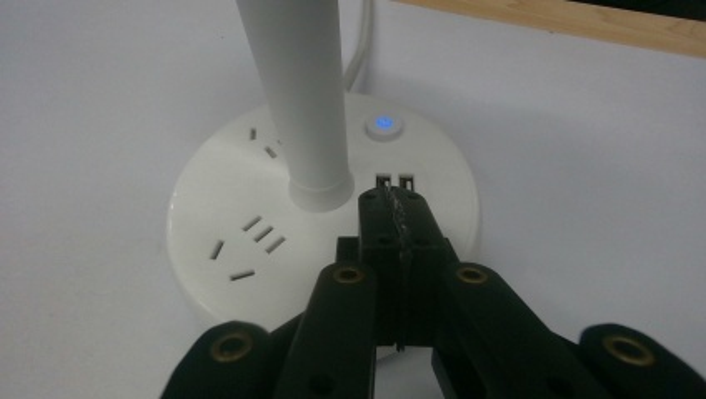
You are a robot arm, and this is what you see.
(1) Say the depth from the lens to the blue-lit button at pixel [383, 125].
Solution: Approx. 15.2 cm.
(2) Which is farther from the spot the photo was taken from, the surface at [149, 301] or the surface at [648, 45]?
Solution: The surface at [648, 45].
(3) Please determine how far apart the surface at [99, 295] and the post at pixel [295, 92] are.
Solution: Approx. 12.2 cm.
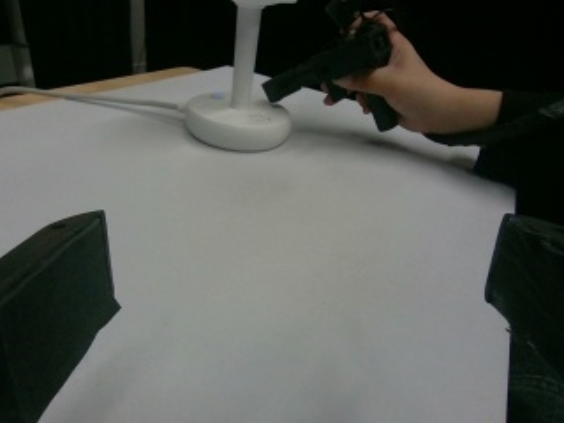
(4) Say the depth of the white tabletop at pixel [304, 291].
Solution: Approx. 23.5 cm.
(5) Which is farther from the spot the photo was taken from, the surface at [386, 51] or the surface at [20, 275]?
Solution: The surface at [386, 51].
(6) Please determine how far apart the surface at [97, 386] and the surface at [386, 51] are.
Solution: Approx. 36.1 cm.
